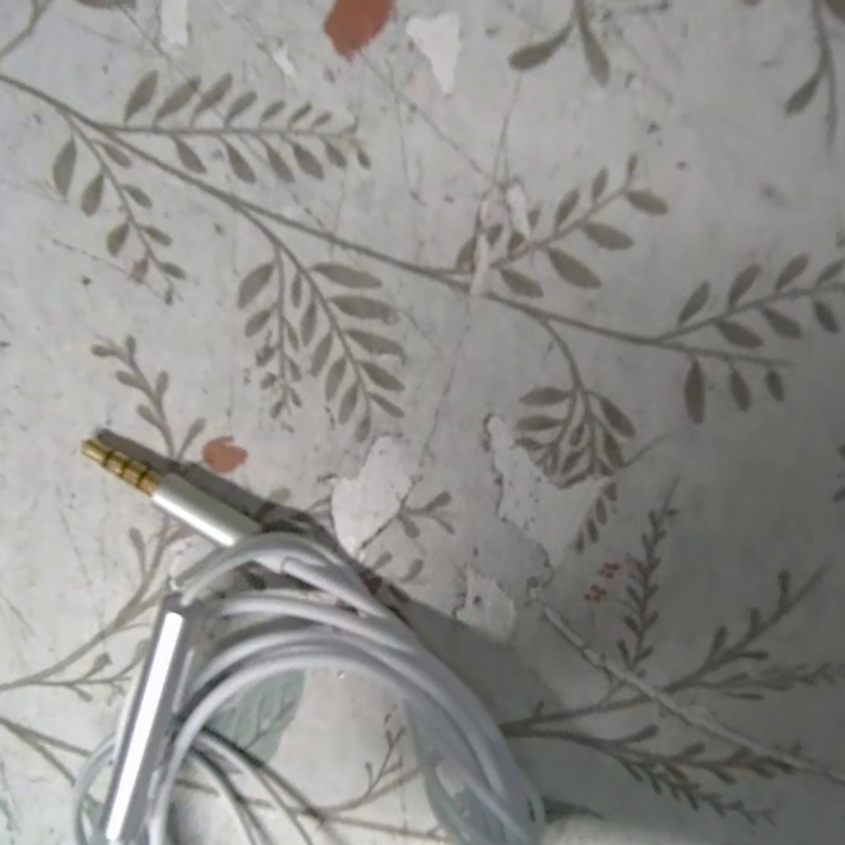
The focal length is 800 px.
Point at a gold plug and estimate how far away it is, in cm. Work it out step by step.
Position in the image: (101, 454)
Endpoints: (85, 443), (159, 487)
Size in the image = sqrt((159 - 85)**2 + (487 - 443)**2) = 86 px
Physical size ~ 1.3 cm
Depth = focal length * physical size / size in the image = 800 * 1.3 / 86 = 12.1 cm
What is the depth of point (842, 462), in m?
0.11
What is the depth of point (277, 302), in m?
0.12
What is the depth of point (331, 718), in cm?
12.7
